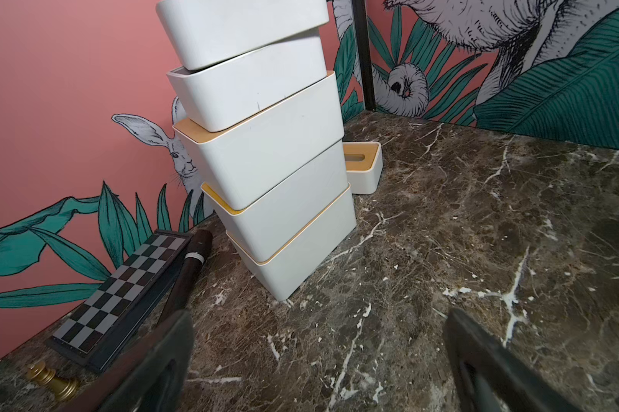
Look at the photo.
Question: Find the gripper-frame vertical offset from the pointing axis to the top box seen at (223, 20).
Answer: Up by 10.2 cm.

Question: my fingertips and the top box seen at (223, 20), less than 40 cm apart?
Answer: Yes.

